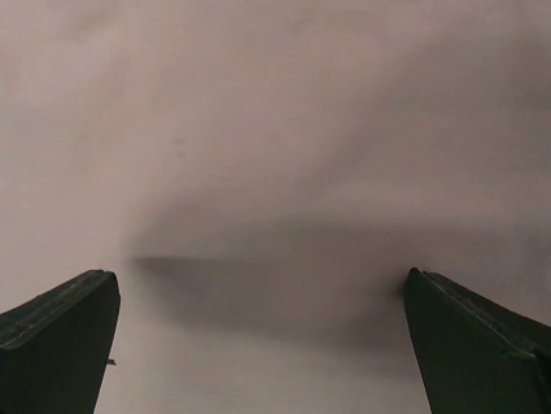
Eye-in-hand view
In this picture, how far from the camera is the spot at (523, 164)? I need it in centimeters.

13.9

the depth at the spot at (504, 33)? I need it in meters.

0.133

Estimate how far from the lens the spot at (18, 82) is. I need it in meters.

0.168

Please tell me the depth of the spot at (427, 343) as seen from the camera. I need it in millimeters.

133

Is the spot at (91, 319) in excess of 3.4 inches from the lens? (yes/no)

Yes

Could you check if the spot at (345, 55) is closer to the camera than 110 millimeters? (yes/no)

No

